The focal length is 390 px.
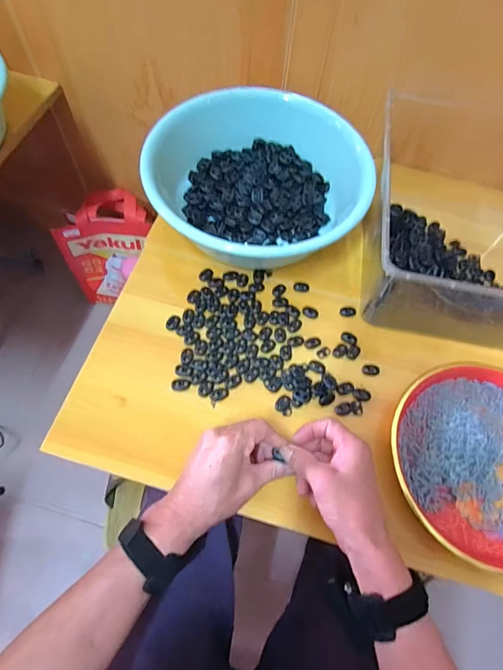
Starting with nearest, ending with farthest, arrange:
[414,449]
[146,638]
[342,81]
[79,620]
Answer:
[79,620]
[146,638]
[414,449]
[342,81]

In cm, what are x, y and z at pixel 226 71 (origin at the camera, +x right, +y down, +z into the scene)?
(-3.8, -39.3, 58.3)

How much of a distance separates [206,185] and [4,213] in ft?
2.79

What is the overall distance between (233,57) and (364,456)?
566 mm

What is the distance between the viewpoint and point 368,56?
0.52 metres

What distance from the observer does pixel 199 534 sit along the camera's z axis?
36.2cm

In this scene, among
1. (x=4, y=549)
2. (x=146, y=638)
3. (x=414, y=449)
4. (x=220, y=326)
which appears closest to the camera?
(x=146, y=638)

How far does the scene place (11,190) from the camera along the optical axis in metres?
1.09

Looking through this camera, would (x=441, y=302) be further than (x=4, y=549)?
No

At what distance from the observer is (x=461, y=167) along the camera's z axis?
622 mm

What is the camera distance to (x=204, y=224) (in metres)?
0.56

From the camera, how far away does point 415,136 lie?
0.59 metres

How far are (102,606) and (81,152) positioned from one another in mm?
763

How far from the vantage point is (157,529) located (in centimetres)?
35.1

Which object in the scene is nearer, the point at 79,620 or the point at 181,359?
the point at 79,620

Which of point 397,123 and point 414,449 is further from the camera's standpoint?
point 397,123

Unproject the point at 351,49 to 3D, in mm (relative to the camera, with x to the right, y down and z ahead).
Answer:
(133, -379, 519)

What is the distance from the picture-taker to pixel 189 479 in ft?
1.24

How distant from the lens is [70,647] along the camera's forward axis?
0.947 ft

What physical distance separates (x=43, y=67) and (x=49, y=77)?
1.5 centimetres

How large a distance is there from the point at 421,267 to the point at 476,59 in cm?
27.3

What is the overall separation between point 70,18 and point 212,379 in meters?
0.56

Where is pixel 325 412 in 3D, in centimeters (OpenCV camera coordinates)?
(8.7, 9.2, 46.5)
